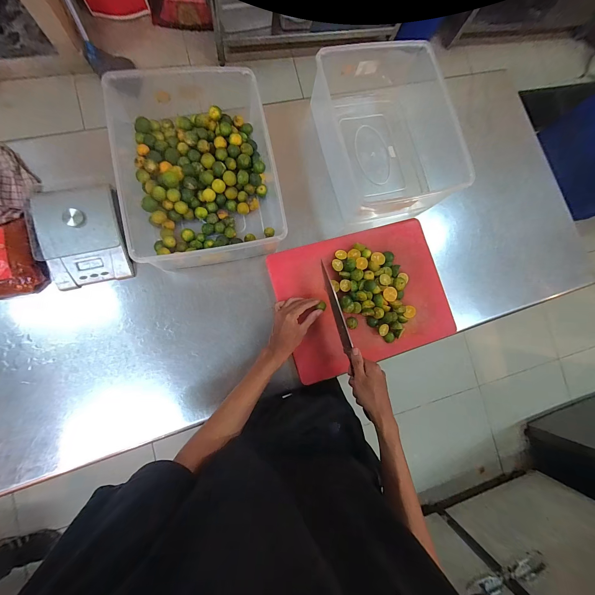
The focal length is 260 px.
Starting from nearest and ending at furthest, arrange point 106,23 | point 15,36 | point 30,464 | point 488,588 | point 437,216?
1. point 30,464
2. point 437,216
3. point 488,588
4. point 15,36
5. point 106,23

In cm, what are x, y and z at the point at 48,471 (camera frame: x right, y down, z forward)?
(-48.1, 33.5, 51.0)

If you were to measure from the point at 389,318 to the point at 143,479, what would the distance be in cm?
51.6

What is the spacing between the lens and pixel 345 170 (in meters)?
0.68

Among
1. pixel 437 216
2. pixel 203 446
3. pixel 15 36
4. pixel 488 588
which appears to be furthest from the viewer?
pixel 15 36

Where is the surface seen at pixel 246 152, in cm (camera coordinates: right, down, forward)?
(-11.5, -32.5, 59.1)

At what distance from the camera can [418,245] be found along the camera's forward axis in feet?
2.14

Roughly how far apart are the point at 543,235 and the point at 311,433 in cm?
82.5

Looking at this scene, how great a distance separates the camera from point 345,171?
0.68m

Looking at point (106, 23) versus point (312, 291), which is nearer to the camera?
point (312, 291)

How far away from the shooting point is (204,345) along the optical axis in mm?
577

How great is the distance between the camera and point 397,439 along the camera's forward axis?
432mm

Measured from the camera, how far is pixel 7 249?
50.0 centimetres

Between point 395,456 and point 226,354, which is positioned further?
point 226,354

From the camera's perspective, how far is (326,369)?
57.6 centimetres

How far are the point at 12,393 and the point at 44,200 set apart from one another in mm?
379

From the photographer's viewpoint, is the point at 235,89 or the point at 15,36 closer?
the point at 235,89

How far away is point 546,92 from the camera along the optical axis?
5.650 ft

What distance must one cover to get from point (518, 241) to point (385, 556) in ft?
2.63

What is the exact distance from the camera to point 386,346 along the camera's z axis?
1.989 feet

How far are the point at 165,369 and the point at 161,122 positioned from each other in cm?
54.1

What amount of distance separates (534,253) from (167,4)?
79.58 inches

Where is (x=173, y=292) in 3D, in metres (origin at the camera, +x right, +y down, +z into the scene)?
(-0.271, -0.011, 0.579)
